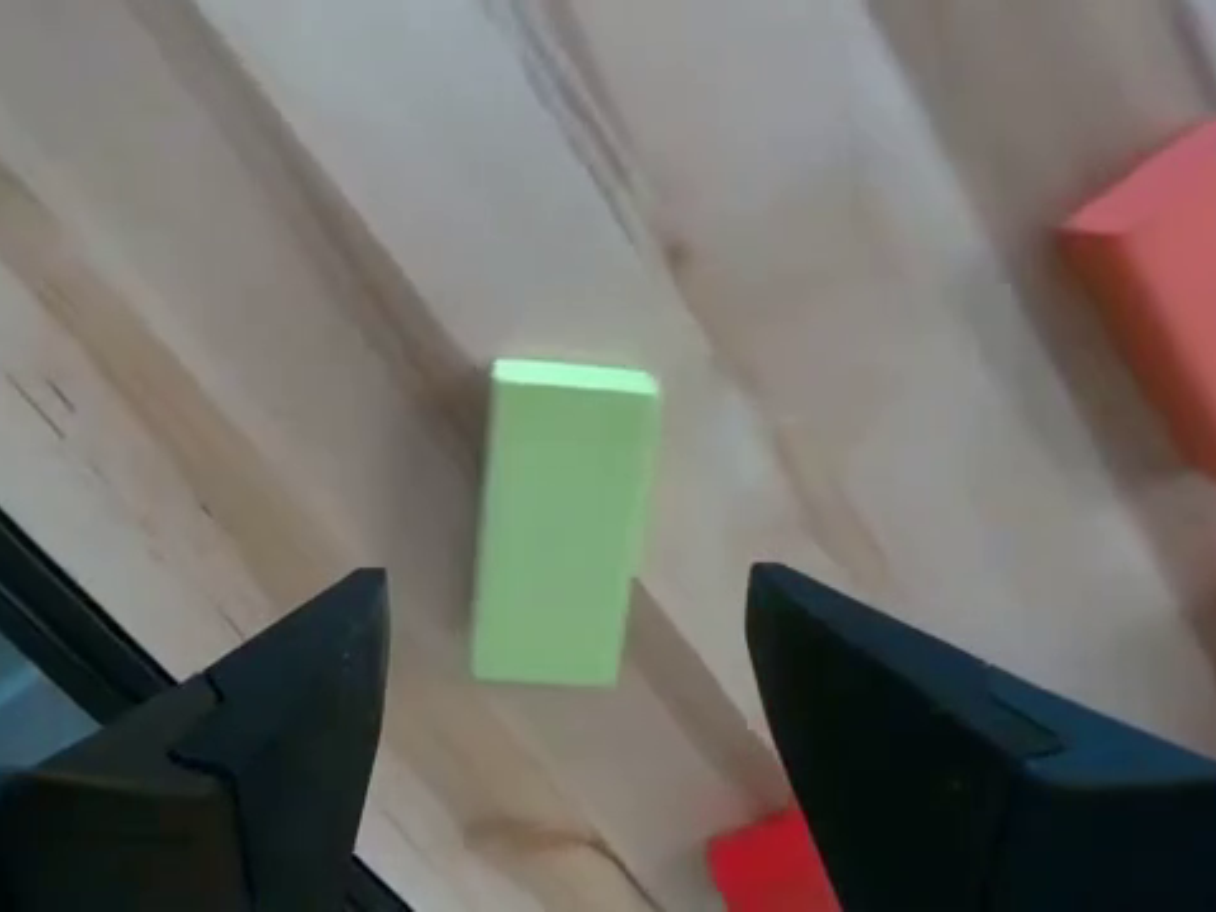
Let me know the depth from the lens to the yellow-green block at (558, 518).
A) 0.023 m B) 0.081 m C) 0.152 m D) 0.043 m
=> C)
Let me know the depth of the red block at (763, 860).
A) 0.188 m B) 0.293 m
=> A)
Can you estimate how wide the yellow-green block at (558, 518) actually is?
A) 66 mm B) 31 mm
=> B)
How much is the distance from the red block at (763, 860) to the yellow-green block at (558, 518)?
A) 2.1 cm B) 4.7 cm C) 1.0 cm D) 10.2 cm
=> D)
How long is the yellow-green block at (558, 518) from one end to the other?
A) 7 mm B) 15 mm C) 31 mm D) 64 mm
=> D)
